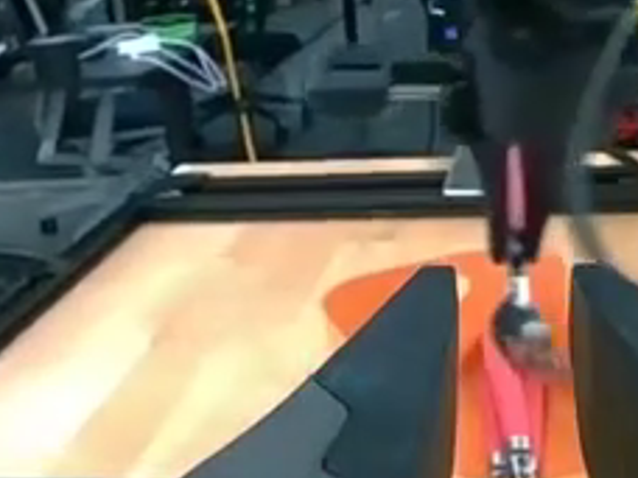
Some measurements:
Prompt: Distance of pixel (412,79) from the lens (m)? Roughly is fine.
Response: I'd say 0.37 meters.

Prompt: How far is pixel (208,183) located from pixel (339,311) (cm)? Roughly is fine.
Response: roughly 47 centimeters

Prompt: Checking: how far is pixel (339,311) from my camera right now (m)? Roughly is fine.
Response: 0.47 meters from the camera.

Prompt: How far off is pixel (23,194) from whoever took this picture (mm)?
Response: 4007 millimeters, roughly.

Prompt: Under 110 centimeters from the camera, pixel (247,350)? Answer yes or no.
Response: yes

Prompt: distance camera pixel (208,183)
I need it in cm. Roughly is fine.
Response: Its depth is about 91 centimeters.

